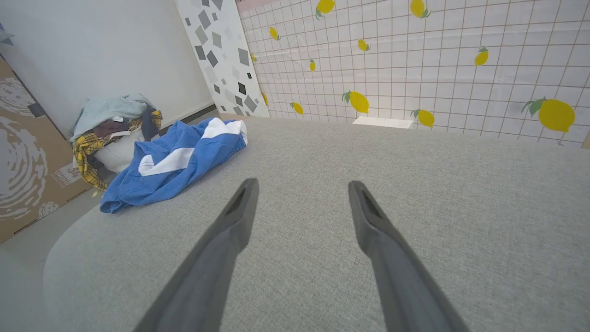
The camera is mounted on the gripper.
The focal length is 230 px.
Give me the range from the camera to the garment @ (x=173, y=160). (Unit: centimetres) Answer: That's 35.4 cm.
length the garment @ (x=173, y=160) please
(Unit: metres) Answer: I'd put the garment @ (x=173, y=160) at 0.251 m.
